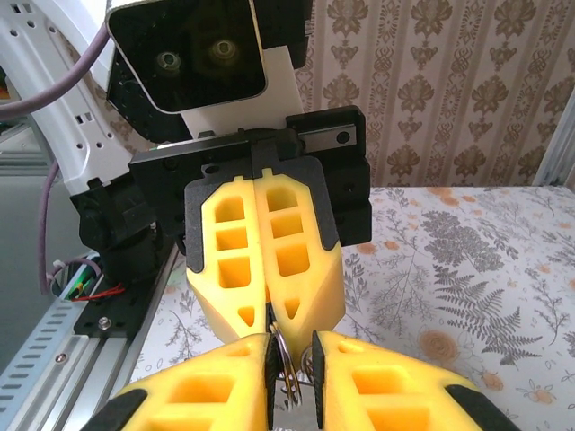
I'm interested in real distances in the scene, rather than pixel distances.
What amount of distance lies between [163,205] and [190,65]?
0.065 metres

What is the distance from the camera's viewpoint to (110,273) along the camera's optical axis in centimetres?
42.9

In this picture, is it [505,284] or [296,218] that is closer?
[296,218]

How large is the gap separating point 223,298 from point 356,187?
0.086 metres

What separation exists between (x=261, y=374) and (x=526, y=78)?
78.3 cm

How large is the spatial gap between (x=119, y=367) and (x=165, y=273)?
138mm

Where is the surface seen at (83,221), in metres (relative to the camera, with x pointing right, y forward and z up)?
(-0.224, 0.377, -0.007)

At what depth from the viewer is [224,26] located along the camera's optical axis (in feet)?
0.347

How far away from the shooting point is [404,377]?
0.068m

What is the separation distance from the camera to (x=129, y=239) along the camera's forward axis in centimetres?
41.0

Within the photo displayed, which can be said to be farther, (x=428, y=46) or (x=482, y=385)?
(x=428, y=46)

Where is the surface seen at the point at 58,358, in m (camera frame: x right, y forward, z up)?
(-0.240, 0.360, -0.149)

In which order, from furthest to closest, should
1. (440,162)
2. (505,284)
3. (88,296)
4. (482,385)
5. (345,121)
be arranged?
(440,162) > (505,284) > (88,296) > (482,385) > (345,121)

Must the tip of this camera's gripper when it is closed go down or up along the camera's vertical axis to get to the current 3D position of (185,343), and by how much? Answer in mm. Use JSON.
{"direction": "down", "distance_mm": 105}

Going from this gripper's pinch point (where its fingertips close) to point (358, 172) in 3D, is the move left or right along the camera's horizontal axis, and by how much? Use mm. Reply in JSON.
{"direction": "right", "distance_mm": 30}

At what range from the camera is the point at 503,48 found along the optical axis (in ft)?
2.024

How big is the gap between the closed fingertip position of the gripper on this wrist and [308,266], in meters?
0.032

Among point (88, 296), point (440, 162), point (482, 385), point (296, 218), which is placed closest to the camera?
point (296, 218)

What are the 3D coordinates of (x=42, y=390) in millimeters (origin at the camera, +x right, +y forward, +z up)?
(-240, 337, -170)

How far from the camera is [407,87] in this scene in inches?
25.70

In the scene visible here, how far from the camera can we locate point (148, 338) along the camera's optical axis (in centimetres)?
38.6

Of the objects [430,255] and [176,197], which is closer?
[176,197]

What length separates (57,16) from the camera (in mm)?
256

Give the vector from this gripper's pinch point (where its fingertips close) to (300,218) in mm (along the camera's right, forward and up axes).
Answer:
(2, 27, 34)

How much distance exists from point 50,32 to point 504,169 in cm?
80.9

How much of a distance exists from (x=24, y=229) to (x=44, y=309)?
0.673 ft

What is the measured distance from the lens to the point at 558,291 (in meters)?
0.445
